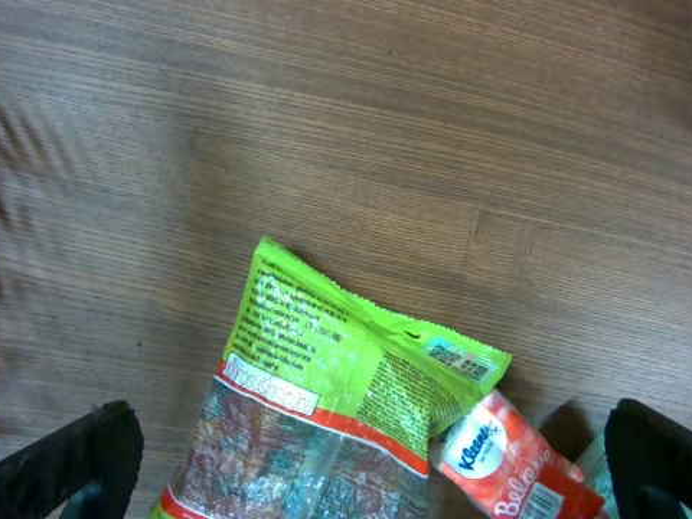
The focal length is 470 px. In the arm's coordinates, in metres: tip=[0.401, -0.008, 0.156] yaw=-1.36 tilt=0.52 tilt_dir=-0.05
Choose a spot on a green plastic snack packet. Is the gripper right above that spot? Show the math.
Green plastic snack packet: pixel (348, 379)
Going straight down, the gripper lands at: (333, 342)
Offset right in the picture ≈ 0.007 m
Offset up in the picture ≈ -0.018 m
Picture right, in the arm's axes = (cos(yaw), sin(yaw)) = (cos(-1.36), sin(-1.36)) = (0.209, -0.978)
Picture up, in the arm's axes = (-sin(yaw), cos(yaw)) = (0.978, 0.209)
Move = offset right × picture right + offset up × picture up = 0.007 × (0.209, -0.978) + (-0.018) × (0.978, 0.209) = (-0.016, -0.011) m
Goal = tip + move = (0.401, -0.008) + (-0.016, -0.011) = (0.385, -0.019) m
Distance to move = √((-0.016)² + (-0.011)²) = 0.019 m
Lined up (within 0.02 m)? 0.019 < 0.02, so yes
